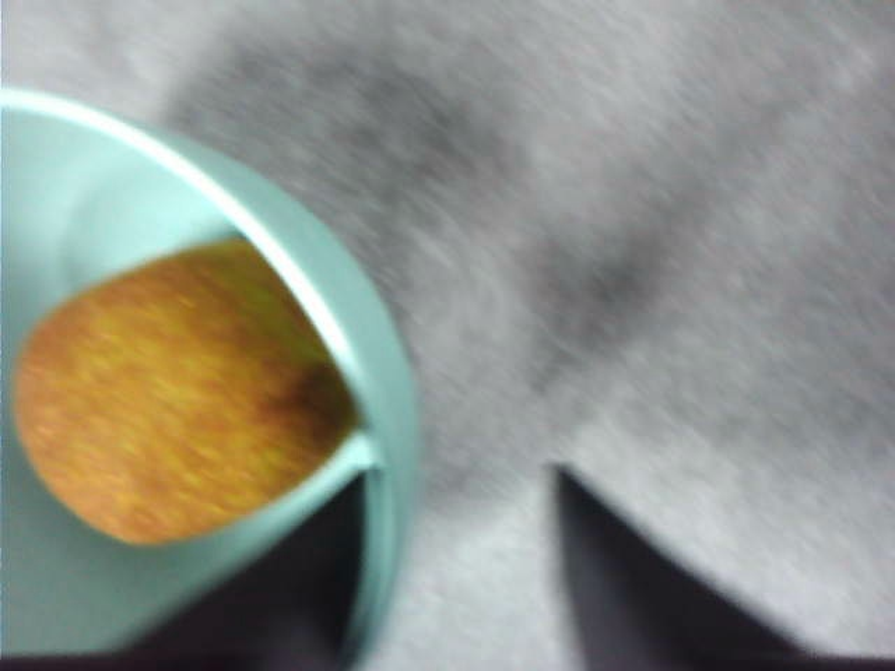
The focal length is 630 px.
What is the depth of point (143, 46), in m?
0.141
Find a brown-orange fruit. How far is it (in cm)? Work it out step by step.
Position in the image: (182, 394)
Opposite edges: (115, 278), (235, 519)
Size in the image = √((235 - 115)² + (519 - 278)²) = 269 px
True size ≈ 5.1 cm
Distance = focal length × true size / size in the image = 630 × 5.1 / 269 = 11.9 cm
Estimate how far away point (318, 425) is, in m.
0.119
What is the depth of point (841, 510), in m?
0.129
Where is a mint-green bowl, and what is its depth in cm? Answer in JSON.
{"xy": [106, 195], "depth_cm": 12.7}
